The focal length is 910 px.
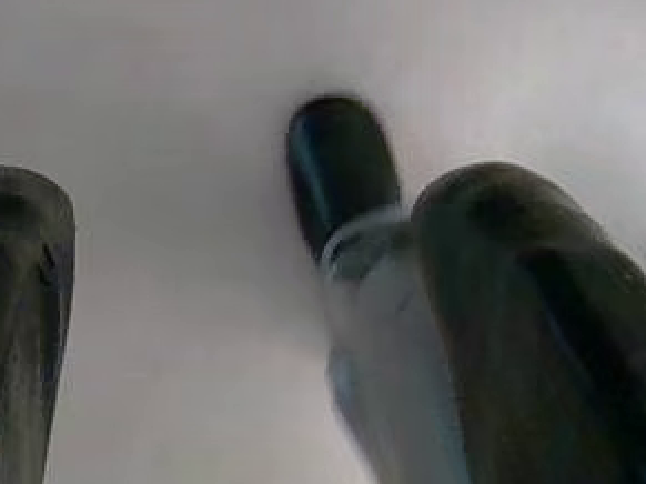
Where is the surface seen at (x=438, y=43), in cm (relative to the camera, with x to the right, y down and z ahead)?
(7.6, -13.3, 61.3)

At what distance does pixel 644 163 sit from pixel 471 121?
0.388 feet

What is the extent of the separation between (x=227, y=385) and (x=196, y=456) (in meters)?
0.057

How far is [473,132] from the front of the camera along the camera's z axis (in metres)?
0.626

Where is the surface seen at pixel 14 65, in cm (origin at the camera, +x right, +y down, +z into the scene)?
(-21.3, -12.2, 59.8)

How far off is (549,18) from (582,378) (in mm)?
583

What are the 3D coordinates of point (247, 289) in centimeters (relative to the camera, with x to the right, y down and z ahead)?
(-5.3, 3.3, 63.6)

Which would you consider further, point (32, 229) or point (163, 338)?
point (163, 338)

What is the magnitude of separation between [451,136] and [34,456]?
1.850 ft

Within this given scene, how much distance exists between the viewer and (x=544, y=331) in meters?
0.075

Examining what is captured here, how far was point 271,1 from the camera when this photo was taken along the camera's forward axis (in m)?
0.600

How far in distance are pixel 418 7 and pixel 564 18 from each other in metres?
0.096

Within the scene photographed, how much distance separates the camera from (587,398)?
70mm

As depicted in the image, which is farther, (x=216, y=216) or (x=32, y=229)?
(x=216, y=216)

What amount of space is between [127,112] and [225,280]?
0.136 meters

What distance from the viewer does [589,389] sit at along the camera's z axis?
70 millimetres

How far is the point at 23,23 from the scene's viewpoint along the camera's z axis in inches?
23.33

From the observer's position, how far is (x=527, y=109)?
626 mm

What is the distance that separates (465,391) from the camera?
0.317ft

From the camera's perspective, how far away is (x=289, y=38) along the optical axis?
23.85 inches
